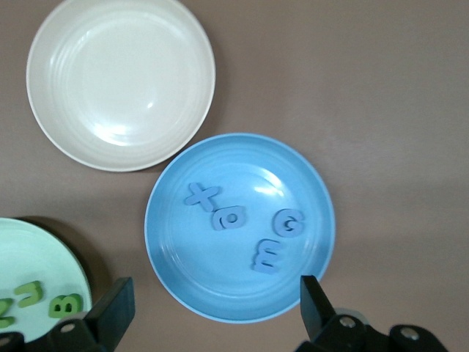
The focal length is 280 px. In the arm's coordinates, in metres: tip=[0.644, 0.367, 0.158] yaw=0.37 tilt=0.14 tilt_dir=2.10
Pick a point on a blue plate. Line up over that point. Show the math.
Blue plate: pixel (239, 224)
Spot straight below the gripper: (228, 233)
Offset right in the picture ≈ 0.012 m
Offset up in the picture ≈ 0.012 m
Picture right, in the arm's axes = (cos(yaw), sin(yaw)) = (cos(0.37), sin(0.37)) = (0.932, 0.362)
Picture up, in the arm's axes = (-sin(yaw), cos(yaw)) = (-0.362, 0.932)
Move = offset right · picture right + offset up · picture up = 0.012 · (0.932, 0.362) + 0.012 · (-0.362, 0.932) = (0.007, 0.016) m
Goal = tip + move = (0.644, 0.367) + (0.007, 0.016) = (0.651, 0.383) m
Length of the move = √(0.007² + 0.016²) = 0.017 m
Already lined up (within 0.02 m)? 0.017 < 0.02, so yes
